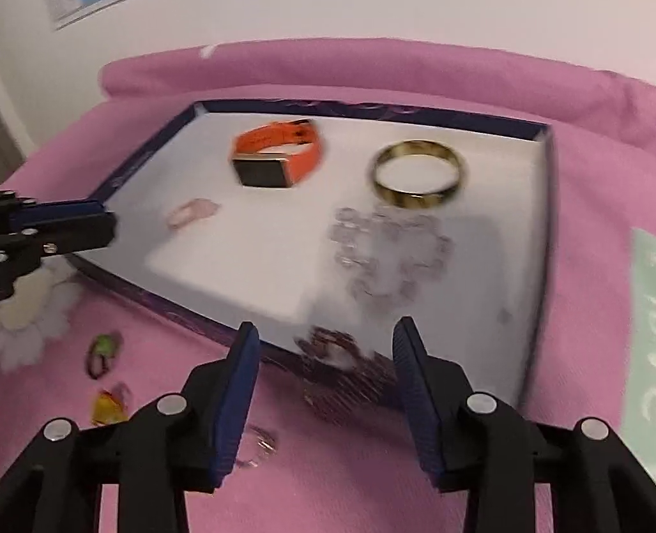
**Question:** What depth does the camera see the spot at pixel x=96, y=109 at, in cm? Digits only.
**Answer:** 46.9

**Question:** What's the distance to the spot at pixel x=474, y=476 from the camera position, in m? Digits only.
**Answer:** 0.064

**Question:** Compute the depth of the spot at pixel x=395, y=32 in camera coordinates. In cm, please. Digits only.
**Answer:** 30.2

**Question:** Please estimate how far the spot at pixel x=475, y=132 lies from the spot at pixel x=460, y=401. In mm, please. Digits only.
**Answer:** 206

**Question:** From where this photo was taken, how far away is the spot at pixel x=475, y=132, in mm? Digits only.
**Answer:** 235

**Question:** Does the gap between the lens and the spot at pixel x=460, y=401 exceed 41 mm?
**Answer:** Yep.

